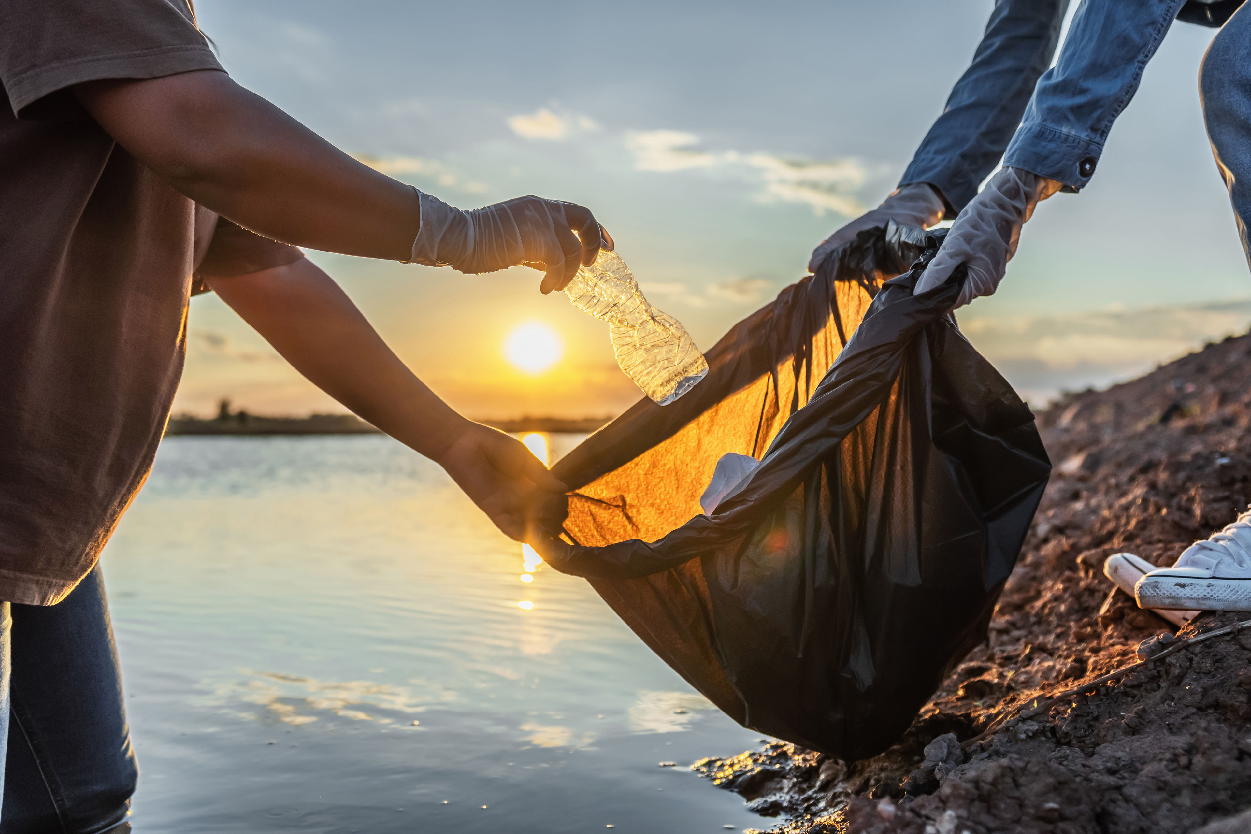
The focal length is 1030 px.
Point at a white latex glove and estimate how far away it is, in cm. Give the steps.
Position in the image: (509, 237)
Endpoints: (417, 234), (612, 241)
Span in pixels = sqrt((612 - 417)^2 + (241 - 234)^2) = 195 px
Physical span: about 16.3 cm
Depth = focal length * physical span / span in pixels = 1030 * 16.3 / 195 = 86.1 cm
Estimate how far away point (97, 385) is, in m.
0.773
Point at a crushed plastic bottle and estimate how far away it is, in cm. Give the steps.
Position in the image: (638, 329)
Endpoints: (586, 266), (688, 390)
Span in pixels = sqrt((688 - 586)^2 + (390 - 266)^2) = 161 px
Physical span: about 18.6 cm
Depth = focal length * physical span / span in pixels = 1030 * 18.6 / 161 = 119.0 cm
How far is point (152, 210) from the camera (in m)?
0.797
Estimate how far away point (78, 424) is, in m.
0.763
